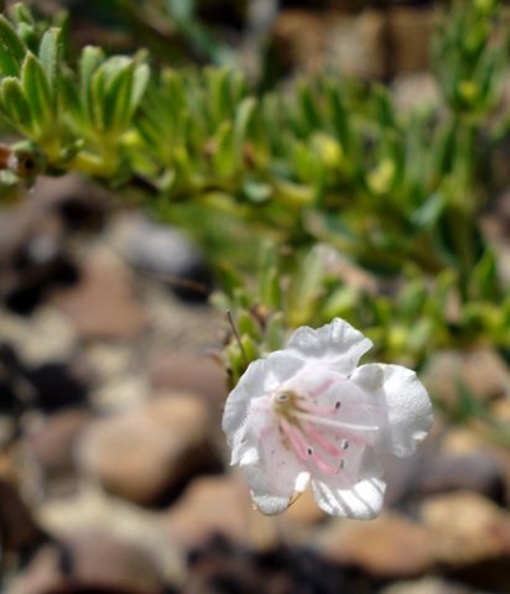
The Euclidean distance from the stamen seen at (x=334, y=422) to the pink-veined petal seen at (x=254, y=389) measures 15mm.
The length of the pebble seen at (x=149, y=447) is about 26mm.
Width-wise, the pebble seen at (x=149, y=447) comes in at 18mm.
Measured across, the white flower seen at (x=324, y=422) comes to 20mm.
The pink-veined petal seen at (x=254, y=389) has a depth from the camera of 143mm.
